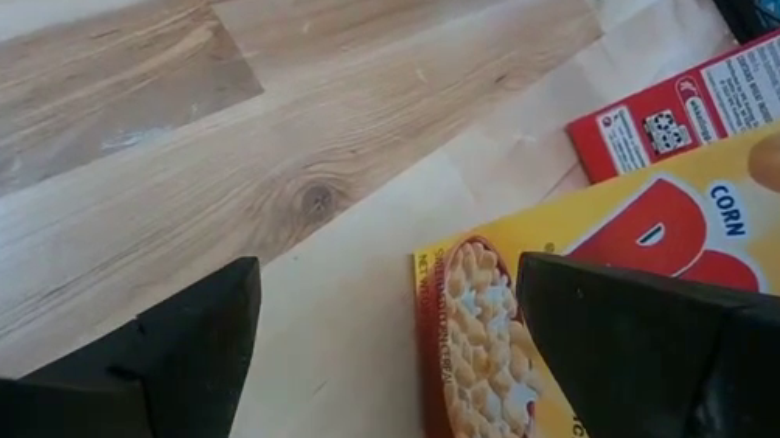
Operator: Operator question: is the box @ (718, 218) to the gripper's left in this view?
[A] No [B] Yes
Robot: A
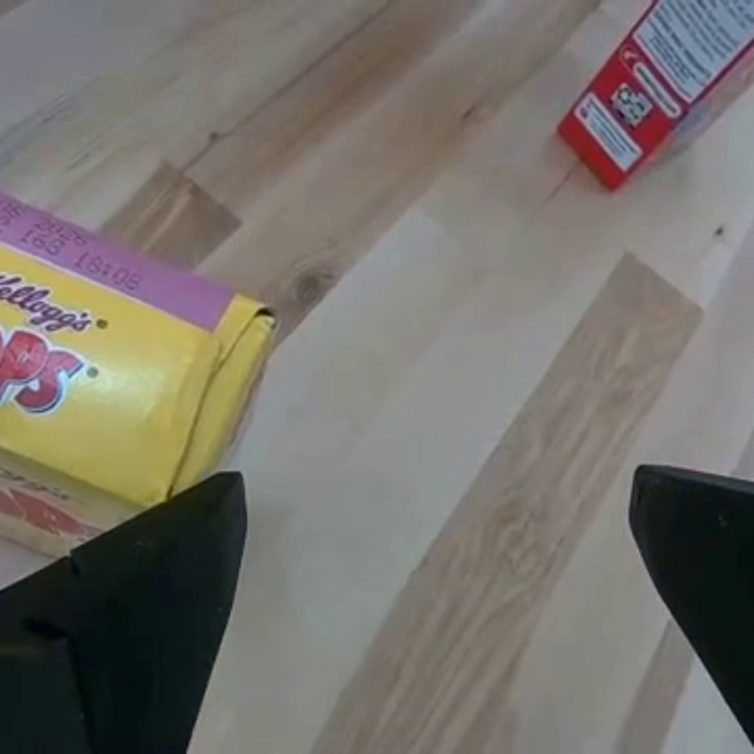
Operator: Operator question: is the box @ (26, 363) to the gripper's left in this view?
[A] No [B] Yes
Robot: B
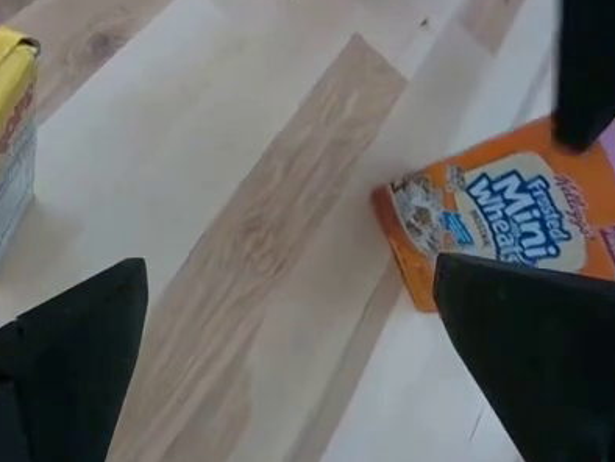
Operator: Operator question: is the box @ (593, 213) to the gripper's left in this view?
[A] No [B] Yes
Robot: A
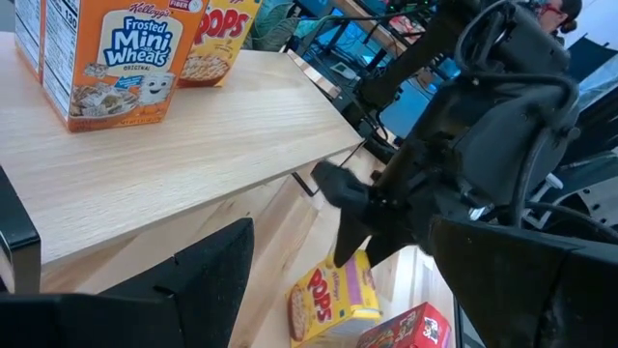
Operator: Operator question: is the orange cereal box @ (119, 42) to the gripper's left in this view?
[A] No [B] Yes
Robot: B
